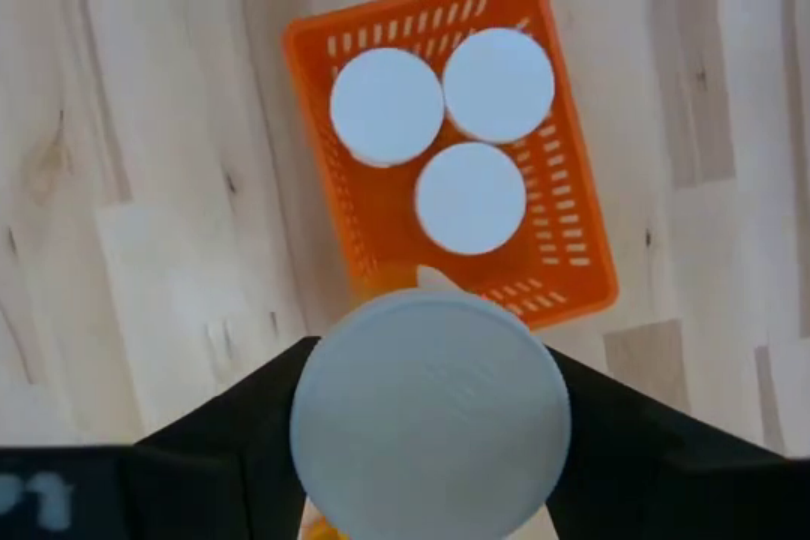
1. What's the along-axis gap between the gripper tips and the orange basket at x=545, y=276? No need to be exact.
Still 6 in.
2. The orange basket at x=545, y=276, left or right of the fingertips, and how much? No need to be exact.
Close to 3 in to the right.
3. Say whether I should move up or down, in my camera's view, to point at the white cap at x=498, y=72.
I'd say up.
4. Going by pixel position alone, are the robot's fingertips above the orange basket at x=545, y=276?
No.
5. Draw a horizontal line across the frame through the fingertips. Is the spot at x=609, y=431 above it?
No.
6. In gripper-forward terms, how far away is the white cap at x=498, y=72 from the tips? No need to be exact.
Approximately 4 in.
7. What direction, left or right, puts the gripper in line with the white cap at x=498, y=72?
Right, that's it.
